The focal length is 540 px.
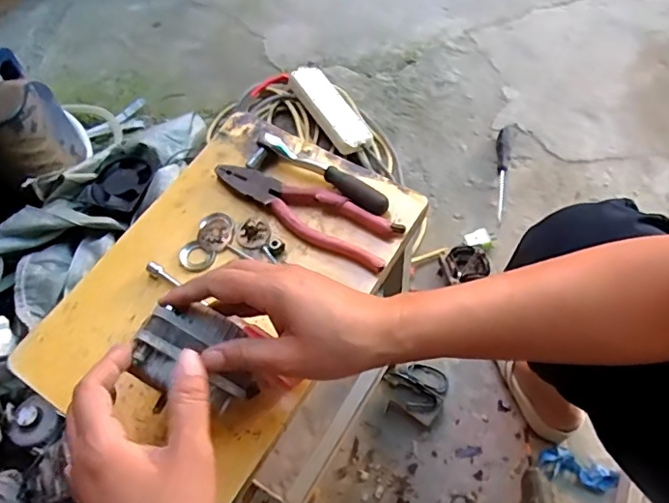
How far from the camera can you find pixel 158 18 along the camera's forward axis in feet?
4.518

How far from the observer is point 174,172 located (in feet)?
3.182

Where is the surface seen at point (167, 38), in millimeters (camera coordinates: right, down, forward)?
(-417, -534, 1350)

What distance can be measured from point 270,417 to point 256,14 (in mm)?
1200

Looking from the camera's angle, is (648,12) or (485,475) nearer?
(485,475)

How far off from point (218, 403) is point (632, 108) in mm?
1059

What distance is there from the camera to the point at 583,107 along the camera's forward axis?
111.2 cm

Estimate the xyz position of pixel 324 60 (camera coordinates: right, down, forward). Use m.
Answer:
(-0.024, -0.460, 1.299)

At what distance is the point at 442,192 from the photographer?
1059 mm

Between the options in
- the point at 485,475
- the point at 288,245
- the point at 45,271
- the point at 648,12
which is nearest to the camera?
the point at 288,245

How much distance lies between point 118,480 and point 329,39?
4.025ft

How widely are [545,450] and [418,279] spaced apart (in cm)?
33.7

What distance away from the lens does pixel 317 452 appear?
2.697 ft

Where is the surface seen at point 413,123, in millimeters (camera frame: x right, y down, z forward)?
(166, -270, 1137)

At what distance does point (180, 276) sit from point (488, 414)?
554mm

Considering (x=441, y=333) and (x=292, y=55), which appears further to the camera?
(x=292, y=55)

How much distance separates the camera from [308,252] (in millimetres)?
492

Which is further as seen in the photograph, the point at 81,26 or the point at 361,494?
the point at 81,26

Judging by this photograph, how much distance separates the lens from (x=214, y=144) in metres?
0.565

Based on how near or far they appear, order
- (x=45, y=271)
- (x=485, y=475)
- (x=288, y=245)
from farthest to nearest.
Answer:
(x=45, y=271), (x=485, y=475), (x=288, y=245)

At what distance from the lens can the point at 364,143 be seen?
42.41 inches

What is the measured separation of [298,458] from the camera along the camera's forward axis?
2.682 ft

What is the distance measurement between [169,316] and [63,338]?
17.1 centimetres
